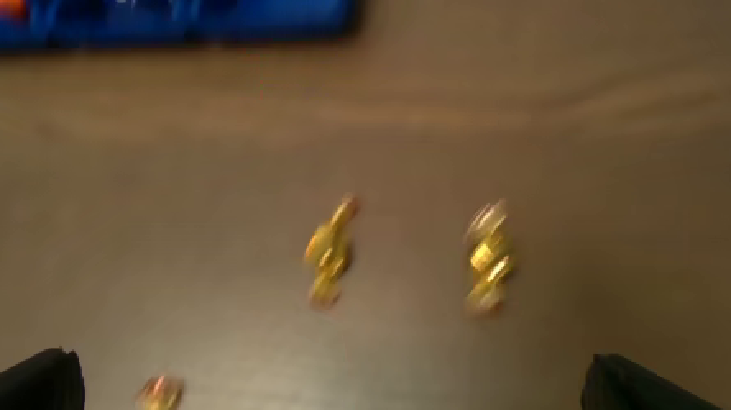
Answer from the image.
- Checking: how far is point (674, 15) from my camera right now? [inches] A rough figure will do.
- 13 inches.
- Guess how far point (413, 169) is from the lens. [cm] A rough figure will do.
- 30 centimetres.
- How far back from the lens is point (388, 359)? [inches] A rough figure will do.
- 10 inches.
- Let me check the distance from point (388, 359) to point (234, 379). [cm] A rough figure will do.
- 7 centimetres.
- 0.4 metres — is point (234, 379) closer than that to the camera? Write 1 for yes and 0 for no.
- 1
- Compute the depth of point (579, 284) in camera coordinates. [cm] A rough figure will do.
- 26 centimetres.
